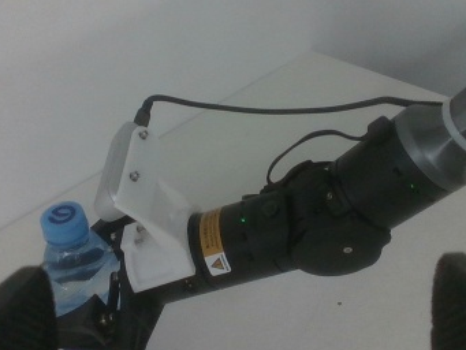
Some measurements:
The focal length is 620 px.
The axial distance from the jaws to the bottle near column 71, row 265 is 10.9in.
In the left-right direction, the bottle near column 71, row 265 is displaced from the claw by 4.4in to the left.
